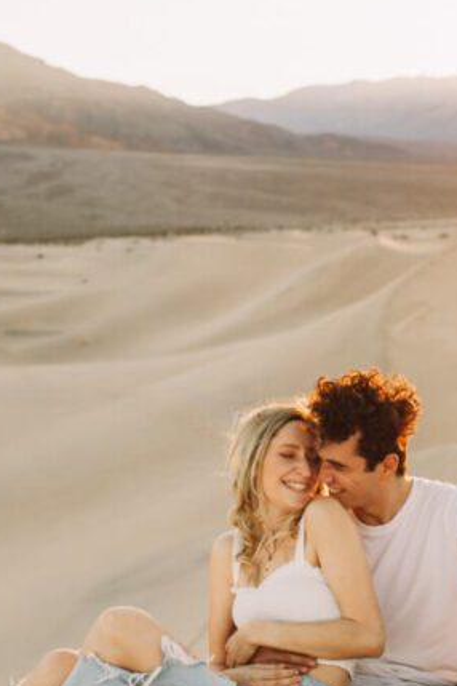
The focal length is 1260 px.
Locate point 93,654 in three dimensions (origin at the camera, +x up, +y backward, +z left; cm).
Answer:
(-79, -318, 34)

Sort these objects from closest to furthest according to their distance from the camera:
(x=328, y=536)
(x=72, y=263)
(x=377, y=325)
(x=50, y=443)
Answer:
(x=328, y=536)
(x=50, y=443)
(x=377, y=325)
(x=72, y=263)

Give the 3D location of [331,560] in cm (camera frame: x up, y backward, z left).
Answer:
(-58, -334, -28)

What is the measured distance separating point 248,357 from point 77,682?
14.0 metres

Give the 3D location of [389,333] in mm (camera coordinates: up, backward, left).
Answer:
(128, -17017, -2175)

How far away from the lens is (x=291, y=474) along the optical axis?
341cm

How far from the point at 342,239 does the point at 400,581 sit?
104ft

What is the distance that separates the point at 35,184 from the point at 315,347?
46.8 m

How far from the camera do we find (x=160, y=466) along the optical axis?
12992 mm

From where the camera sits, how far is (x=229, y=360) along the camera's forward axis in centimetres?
1708

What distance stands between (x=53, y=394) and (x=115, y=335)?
8100 mm

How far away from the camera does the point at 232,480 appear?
3526 millimetres

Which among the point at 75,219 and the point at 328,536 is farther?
the point at 75,219

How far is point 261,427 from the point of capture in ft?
11.4

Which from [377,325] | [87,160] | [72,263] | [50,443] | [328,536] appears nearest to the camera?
[328,536]

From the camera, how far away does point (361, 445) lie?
343 centimetres

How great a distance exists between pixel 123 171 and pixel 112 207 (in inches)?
375

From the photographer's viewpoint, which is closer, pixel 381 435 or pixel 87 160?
pixel 381 435

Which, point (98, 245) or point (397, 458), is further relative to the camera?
point (98, 245)

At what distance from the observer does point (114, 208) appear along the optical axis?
188ft

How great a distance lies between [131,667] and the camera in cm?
315

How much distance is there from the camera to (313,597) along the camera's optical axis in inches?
135

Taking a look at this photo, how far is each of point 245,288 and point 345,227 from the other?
18.3 metres
